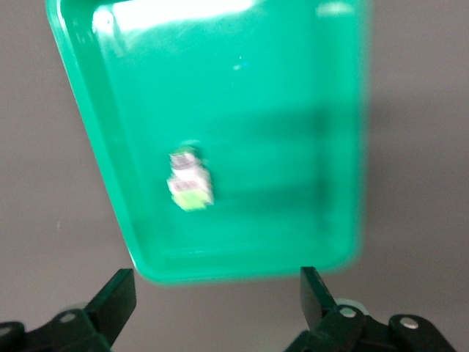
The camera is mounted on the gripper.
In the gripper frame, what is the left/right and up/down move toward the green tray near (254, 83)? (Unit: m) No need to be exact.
0.03 metres right, 0.15 metres up

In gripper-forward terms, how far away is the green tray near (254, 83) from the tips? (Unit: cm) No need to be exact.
13 centimetres

